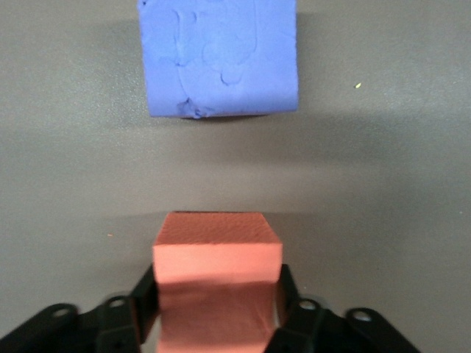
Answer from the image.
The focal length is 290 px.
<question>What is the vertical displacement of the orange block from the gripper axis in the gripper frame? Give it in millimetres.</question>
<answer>For the arm to point straight at the orange block, its up/down shift in the gripper's own frame is 29 mm up.</answer>
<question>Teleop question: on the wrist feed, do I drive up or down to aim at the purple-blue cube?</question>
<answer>To line up on the purple-blue cube, the camera view shows the gripper should go up.</answer>
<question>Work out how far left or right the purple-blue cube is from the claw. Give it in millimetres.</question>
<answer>Measured sideways from the fingers, the position of the purple-blue cube is 4 mm right.</answer>
